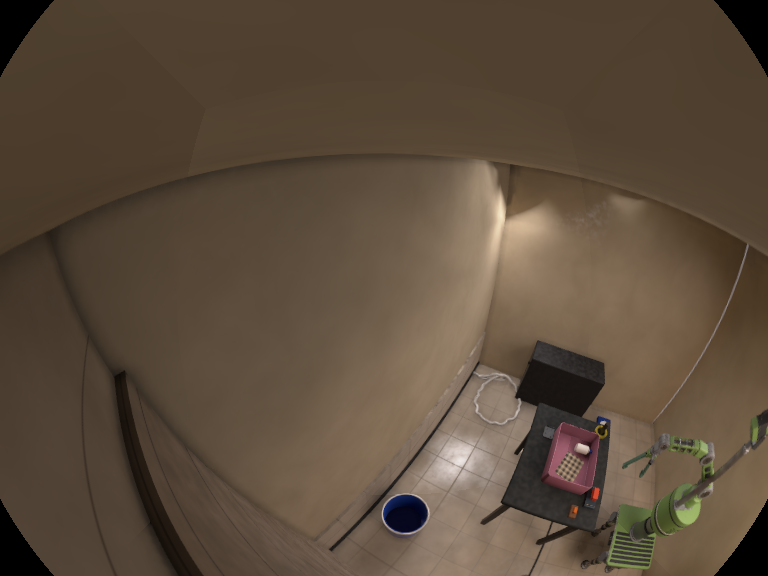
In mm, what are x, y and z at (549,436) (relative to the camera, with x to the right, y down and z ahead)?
(1299, 1165, 1558)

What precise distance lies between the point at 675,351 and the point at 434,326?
3.006 metres

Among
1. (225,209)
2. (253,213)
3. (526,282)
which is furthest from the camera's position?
(526,282)

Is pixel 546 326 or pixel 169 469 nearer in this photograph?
pixel 169 469

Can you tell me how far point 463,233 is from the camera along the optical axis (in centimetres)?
155.1

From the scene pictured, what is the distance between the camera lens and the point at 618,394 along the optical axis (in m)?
2.203

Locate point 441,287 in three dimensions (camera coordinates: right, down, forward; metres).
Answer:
(0.328, -0.003, 1.483)

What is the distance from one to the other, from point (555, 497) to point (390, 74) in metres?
2.143

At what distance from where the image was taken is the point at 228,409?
0.556m

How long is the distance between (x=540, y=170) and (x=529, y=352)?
213.1 centimetres

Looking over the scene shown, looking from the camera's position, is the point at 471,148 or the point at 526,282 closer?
the point at 471,148

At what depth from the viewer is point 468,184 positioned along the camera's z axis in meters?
1.423

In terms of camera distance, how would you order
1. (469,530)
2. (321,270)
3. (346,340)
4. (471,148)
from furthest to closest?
(469,530), (346,340), (321,270), (471,148)

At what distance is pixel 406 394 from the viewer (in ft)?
5.066

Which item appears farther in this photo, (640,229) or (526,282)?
(526,282)

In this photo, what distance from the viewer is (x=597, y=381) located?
2.060 meters

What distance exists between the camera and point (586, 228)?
6.548 feet

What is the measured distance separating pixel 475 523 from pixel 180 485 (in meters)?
2.482

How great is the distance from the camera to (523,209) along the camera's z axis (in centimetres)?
234.9

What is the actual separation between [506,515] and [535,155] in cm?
277.2

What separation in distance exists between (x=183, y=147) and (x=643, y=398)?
13.464 ft

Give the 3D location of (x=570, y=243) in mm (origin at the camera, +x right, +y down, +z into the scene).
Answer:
(1864, -445, 2159)

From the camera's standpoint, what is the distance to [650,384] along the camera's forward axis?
187.0 cm
